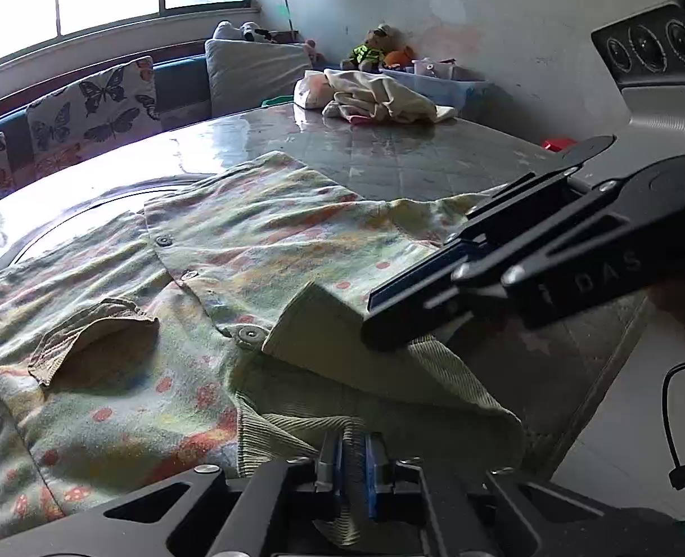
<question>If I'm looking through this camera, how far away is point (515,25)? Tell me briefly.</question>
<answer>Estimated at 4.8 feet.</answer>
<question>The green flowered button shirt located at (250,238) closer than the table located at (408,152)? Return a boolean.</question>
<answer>True</answer>
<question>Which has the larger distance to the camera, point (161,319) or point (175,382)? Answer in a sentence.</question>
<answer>Point (161,319), it's more distant.</answer>
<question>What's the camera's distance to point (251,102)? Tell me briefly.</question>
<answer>About 6.3 feet.</answer>
